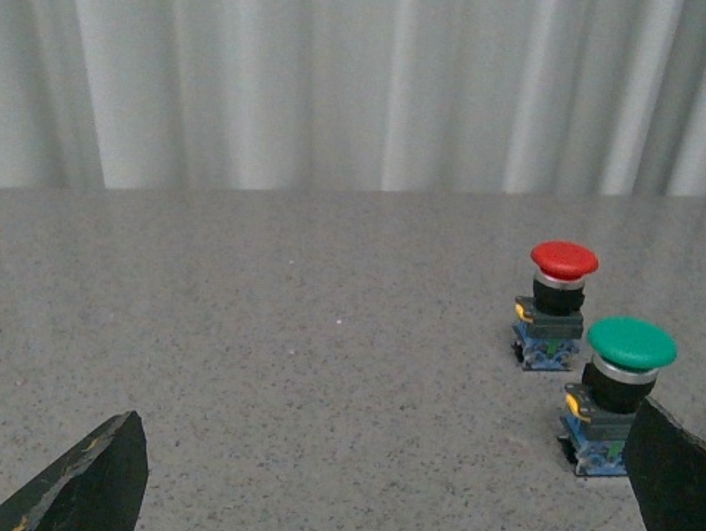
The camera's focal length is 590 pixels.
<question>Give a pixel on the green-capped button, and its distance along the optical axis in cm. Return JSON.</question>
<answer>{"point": [615, 397], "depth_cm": 27.6}</answer>
